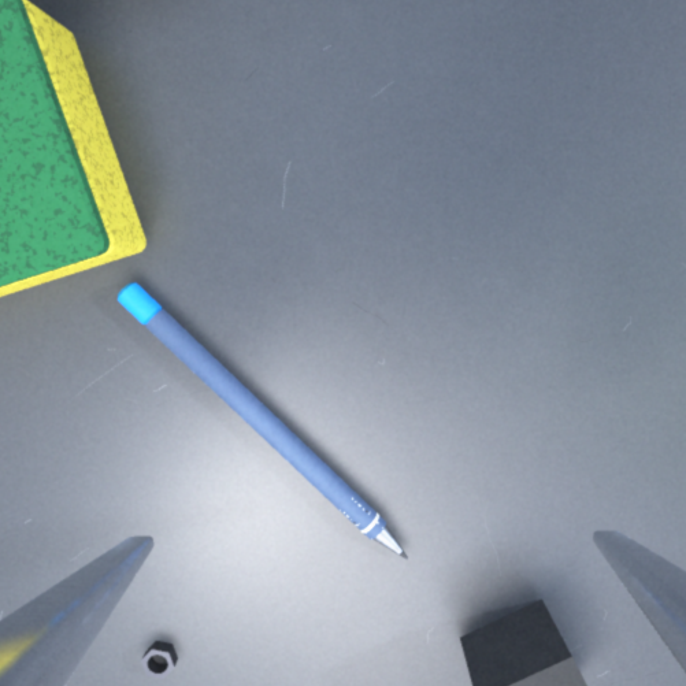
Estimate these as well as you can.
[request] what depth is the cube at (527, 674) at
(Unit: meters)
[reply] Close to 0.185 meters.
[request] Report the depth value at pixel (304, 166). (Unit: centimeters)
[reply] I'd say 19.2 centimeters.
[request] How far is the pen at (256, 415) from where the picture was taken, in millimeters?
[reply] Maybe 197 millimeters.
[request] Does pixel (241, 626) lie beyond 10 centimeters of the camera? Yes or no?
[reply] Yes
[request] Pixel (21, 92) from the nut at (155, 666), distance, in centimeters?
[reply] Estimated: 17.7 centimeters.
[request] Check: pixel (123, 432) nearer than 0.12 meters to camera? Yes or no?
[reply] No
